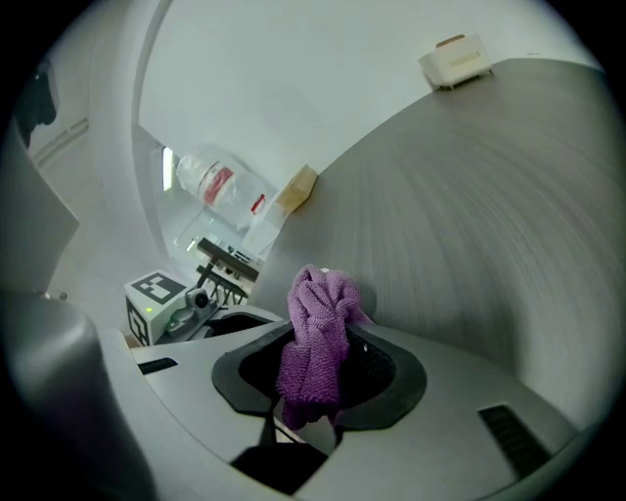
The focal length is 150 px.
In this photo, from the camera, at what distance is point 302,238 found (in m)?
0.347

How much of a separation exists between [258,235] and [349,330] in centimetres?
65.9

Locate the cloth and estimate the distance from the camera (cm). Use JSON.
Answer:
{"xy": [318, 332], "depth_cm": 8.2}

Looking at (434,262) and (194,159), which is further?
(194,159)

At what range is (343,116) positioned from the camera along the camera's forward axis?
473 mm

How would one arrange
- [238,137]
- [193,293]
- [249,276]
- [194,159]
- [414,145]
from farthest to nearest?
[249,276], [238,137], [194,159], [414,145], [193,293]

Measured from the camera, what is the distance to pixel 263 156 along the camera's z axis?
25.65 inches

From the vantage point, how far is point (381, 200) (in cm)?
20.0

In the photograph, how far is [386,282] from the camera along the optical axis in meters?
0.126

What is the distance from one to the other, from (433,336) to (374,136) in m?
0.576

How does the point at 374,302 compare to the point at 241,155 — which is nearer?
the point at 374,302

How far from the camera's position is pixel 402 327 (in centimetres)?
9.4

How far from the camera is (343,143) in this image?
0.559m

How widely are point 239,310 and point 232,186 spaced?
61.0 cm

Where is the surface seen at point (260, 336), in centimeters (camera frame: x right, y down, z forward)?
(-3.2, 4.9, 7.2)

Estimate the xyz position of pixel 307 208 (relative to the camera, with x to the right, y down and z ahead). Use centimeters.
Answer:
(-3.5, -12.5, 46.5)

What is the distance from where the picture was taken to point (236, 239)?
3.973 meters

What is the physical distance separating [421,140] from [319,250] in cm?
27.9
